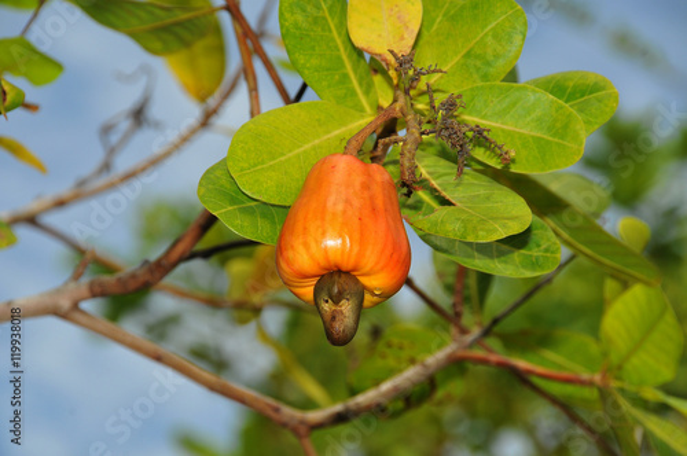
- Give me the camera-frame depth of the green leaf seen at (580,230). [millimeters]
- About 606 millimeters.
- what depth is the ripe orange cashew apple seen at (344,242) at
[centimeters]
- About 49 centimeters.
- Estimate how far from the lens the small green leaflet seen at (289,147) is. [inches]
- About 20 inches.
